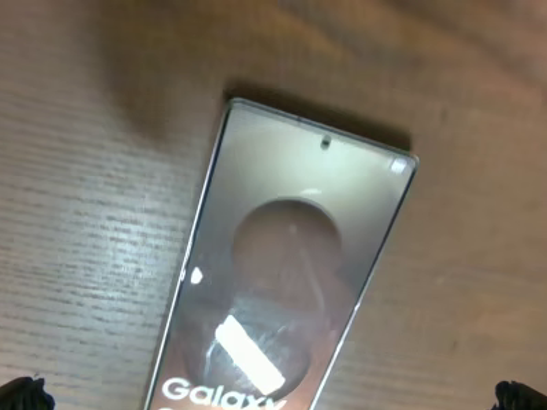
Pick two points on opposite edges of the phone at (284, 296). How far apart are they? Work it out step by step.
True span ≈ 8.1 cm
Opposite edges: (183, 264), (352, 318)
Apparent span = √((352 - 183)² + (318 - 264)²) = 177 px
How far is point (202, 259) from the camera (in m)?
0.185
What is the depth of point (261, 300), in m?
0.198
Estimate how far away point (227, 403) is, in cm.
22.0
